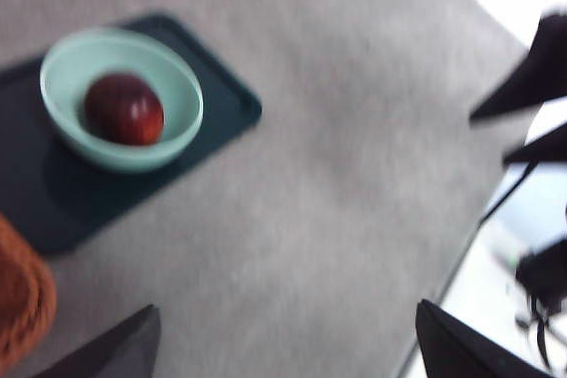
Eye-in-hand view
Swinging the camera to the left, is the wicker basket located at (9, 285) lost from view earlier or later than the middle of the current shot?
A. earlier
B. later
B.
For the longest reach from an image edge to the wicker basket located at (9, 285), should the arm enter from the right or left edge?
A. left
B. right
B.
